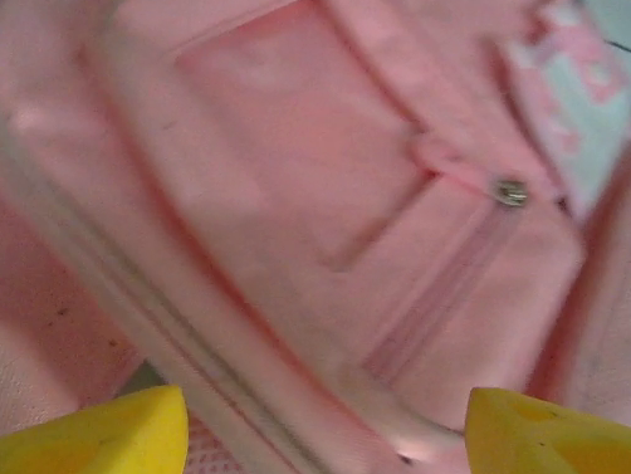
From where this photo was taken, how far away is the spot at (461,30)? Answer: 0.199 m
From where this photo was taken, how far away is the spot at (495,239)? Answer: 0.166 m
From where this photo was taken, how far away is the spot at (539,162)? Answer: 0.194 m
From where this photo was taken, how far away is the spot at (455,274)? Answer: 0.155 m
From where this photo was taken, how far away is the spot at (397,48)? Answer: 0.176 m
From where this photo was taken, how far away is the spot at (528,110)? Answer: 0.199 m
